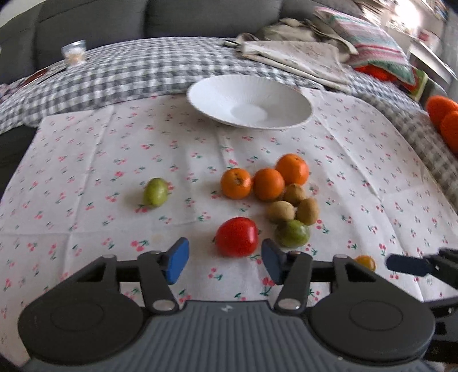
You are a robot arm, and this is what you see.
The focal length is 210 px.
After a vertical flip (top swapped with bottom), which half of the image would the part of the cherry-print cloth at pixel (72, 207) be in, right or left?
left

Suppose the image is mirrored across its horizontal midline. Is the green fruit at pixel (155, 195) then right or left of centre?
left

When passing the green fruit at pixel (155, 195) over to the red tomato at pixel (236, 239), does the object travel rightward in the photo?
yes

